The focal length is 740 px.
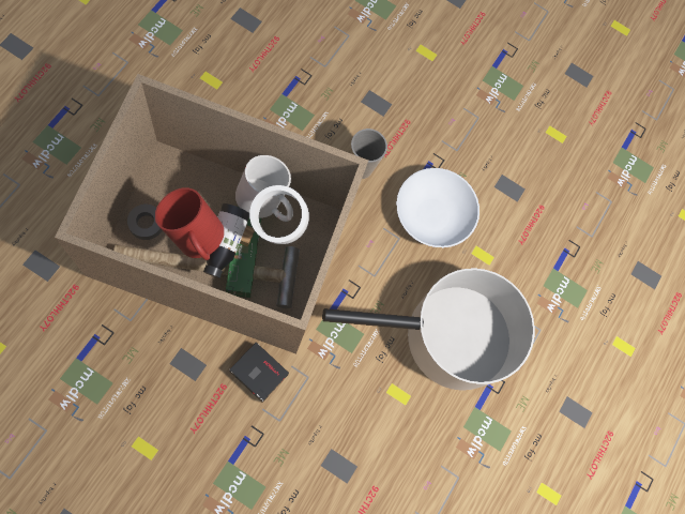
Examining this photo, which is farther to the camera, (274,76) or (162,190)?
(274,76)

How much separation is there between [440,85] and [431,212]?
0.282 m

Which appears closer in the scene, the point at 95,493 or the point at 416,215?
the point at 95,493

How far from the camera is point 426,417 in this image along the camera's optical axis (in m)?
1.316

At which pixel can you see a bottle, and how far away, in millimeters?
(230, 239), 1246 millimeters

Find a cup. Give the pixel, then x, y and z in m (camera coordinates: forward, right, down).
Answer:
(369, 148), at (1.406, 0.052, -0.207)

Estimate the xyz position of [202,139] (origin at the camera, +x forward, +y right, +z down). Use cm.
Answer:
(132.2, -25.0, -21.0)

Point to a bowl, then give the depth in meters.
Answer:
[438,208], 1.431 meters

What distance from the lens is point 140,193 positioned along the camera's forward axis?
136.7 centimetres

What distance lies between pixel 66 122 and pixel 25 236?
232 millimetres

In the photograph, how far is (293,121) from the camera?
4.759 ft

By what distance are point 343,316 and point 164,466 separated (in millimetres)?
394

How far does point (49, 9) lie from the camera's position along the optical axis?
1.456 m

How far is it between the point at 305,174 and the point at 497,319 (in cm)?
44.8

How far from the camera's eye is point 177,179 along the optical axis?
1.383 metres

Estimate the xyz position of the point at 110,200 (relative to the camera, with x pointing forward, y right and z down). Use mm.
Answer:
(1260, -395, -96)

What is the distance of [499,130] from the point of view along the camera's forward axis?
1502 mm

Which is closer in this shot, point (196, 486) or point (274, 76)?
point (196, 486)

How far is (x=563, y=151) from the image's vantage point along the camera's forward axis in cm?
150.6

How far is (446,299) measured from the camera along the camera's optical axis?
138.0 centimetres
